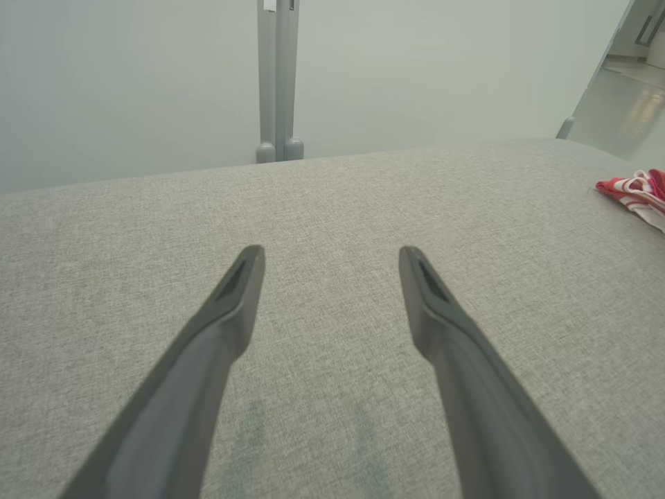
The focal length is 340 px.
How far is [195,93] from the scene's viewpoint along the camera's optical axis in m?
0.54

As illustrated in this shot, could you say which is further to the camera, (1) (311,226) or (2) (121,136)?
(2) (121,136)

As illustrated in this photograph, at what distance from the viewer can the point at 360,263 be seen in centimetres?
22.1

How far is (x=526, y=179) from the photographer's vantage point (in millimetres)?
353

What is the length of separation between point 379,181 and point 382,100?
0.45m

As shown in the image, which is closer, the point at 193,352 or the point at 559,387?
the point at 193,352

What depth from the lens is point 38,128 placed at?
466 mm

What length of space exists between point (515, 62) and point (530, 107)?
16.0cm

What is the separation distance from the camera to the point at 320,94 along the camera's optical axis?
0.63 metres

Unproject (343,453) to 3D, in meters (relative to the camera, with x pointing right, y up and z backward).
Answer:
(0.004, -0.084, -0.140)

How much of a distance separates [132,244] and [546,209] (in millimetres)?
336

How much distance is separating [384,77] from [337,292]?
592mm

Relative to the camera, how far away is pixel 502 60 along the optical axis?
73.5cm

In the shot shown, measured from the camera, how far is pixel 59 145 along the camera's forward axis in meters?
0.49

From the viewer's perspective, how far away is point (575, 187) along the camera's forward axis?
35.1 centimetres

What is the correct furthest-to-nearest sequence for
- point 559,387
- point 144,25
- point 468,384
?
1. point 144,25
2. point 559,387
3. point 468,384

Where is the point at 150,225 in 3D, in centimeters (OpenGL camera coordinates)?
(-12.4, 1.6, -22.5)

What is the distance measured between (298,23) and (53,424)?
604mm

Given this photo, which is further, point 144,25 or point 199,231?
point 144,25

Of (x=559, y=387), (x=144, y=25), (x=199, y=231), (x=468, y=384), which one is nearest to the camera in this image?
(x=468, y=384)

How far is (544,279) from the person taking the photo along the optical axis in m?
0.23

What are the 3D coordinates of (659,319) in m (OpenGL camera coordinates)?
(0.215, -0.046, -0.220)

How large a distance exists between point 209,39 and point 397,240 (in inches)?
18.67
